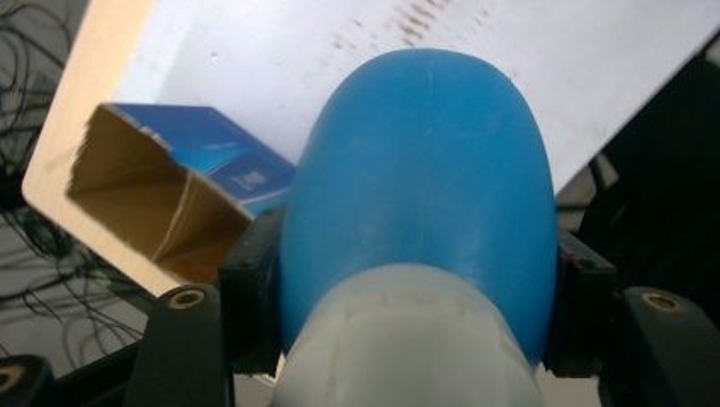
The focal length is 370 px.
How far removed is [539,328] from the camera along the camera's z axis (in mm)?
75

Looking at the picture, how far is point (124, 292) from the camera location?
1.394 metres

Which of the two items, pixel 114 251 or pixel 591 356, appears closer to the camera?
pixel 591 356

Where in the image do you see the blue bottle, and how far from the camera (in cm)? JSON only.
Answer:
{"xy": [425, 195], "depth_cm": 7.2}

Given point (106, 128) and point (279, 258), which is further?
point (106, 128)

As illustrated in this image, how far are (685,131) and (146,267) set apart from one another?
76.0cm

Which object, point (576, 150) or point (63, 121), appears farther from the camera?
point (63, 121)

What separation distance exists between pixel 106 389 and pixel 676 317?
10.0cm

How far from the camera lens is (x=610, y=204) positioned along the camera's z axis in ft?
1.862

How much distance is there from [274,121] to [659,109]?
495mm

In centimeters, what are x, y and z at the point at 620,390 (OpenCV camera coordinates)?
(4.6, 3.3, 6.5)

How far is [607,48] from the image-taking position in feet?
1.187

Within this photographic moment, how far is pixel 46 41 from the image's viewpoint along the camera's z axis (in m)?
1.314

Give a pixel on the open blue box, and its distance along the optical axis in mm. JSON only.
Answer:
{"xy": [162, 199], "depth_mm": 402}

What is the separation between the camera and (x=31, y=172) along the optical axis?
525mm

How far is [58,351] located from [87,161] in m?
1.749

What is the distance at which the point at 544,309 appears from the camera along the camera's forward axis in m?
0.075

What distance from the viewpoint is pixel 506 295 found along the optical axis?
0.070 m

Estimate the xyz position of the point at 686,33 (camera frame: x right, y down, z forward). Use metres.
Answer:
(0.309, -0.163, 0.348)
